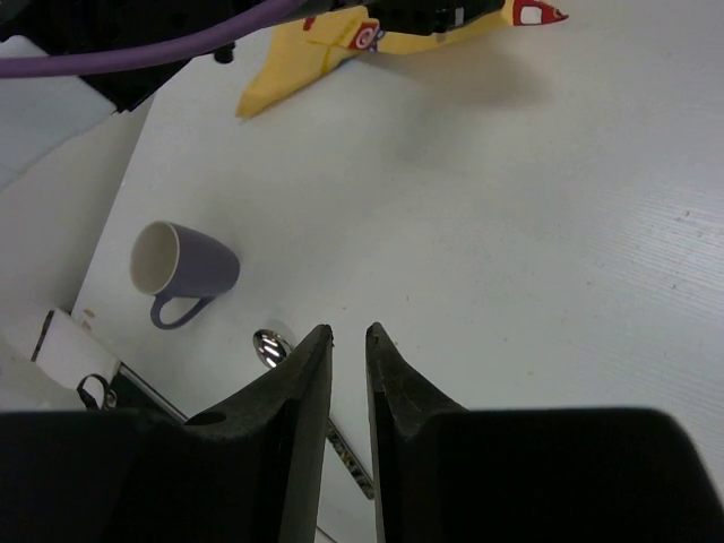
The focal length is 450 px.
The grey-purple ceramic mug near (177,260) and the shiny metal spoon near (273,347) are 13.6 centimeters apart.
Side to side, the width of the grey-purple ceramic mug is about 9.6 centimeters.
